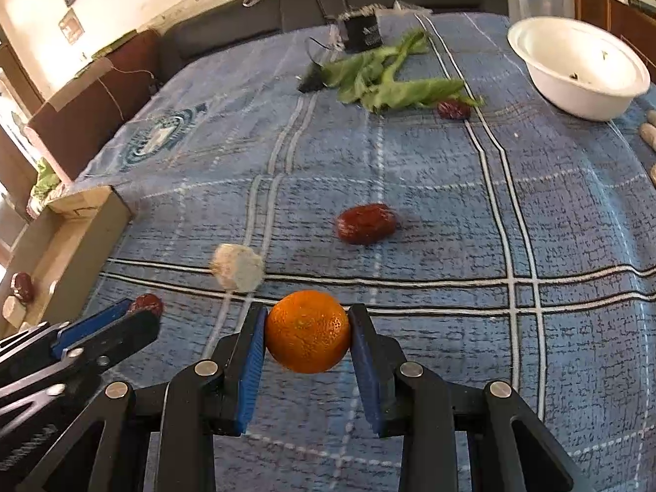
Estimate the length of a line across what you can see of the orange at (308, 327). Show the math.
Real span ≈ 3.3 cm
Endpoints: (308, 289), (308, 374)
Apparent span = 374 − 289 = 85 px
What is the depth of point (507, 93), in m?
0.208
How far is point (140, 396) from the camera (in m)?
0.067
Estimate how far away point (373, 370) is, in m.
0.080
